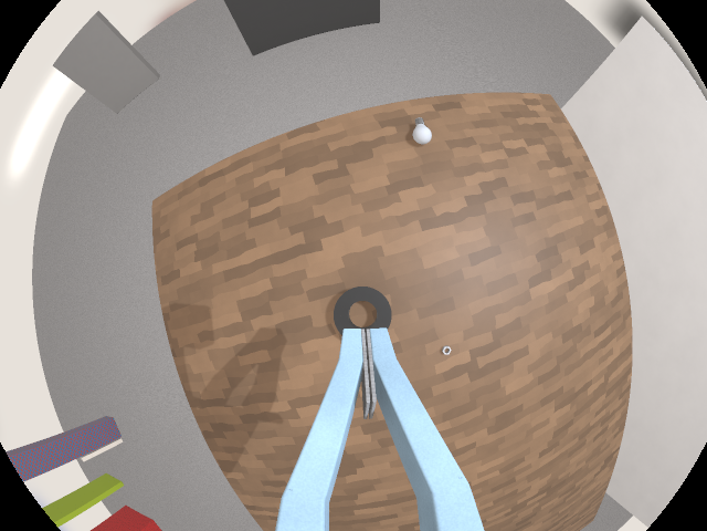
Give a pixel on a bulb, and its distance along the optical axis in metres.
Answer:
[421,132], 0.272 metres

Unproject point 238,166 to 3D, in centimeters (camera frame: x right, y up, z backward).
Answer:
(-16.9, 14.5, -31.3)

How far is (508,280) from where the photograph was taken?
0.885 feet

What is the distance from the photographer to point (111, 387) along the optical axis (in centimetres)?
94.4

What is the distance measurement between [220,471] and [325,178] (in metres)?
1.496

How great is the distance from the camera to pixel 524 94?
0.294 meters

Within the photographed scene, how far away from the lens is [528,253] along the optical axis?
27.0 cm

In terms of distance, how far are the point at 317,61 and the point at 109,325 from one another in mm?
2041

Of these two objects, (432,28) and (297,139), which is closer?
(297,139)

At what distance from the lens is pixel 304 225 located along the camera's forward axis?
295mm

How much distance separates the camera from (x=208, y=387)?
0.284 meters

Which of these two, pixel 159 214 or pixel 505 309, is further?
pixel 159 214

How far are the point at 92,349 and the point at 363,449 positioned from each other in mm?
2097

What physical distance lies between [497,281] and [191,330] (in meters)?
0.421

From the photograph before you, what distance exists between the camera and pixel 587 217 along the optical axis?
266 millimetres

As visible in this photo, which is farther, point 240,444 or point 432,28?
point 432,28

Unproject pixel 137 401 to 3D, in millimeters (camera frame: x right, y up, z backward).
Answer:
(-1319, -827, -920)

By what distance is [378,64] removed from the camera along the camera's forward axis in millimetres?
1004
